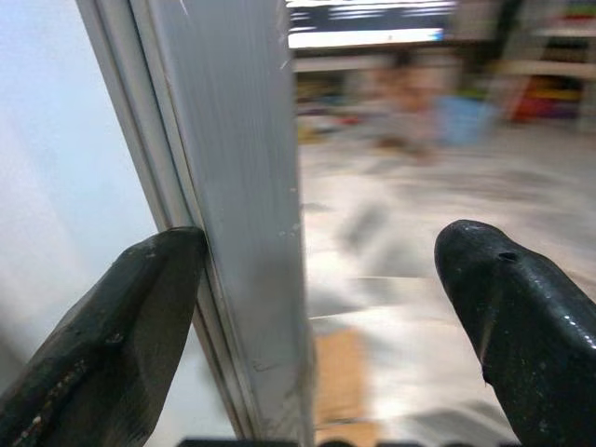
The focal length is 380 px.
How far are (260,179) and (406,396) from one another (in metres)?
0.908

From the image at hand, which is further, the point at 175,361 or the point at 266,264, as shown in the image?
the point at 266,264

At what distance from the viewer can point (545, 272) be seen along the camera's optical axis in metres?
0.069

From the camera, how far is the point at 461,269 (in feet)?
0.288

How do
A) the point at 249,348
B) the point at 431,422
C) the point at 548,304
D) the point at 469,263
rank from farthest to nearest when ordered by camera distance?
the point at 431,422 → the point at 249,348 → the point at 469,263 → the point at 548,304

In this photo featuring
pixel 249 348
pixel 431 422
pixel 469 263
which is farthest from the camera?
pixel 431 422

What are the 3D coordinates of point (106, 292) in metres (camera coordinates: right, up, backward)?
(-0.034, -0.012, -0.066)

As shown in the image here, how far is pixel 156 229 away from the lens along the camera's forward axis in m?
0.116

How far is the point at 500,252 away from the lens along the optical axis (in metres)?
0.079

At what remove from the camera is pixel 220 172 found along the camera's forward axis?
0.088 metres

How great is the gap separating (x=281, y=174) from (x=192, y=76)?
29 mm

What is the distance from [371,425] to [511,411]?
0.873 meters

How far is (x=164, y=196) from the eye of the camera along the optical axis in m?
0.095

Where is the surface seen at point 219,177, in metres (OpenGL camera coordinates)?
(-0.019, 0.011, -0.089)

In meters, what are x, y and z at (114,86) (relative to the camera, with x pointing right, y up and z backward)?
(-0.039, 0.029, -0.079)

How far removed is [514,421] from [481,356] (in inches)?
0.51

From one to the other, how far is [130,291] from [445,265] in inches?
2.85

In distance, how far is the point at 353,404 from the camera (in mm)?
850

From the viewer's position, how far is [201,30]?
72mm

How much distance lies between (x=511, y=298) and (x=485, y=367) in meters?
0.017

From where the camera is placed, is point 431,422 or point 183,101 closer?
point 183,101

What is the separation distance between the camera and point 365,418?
0.841 meters

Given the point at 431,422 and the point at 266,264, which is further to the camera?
the point at 431,422
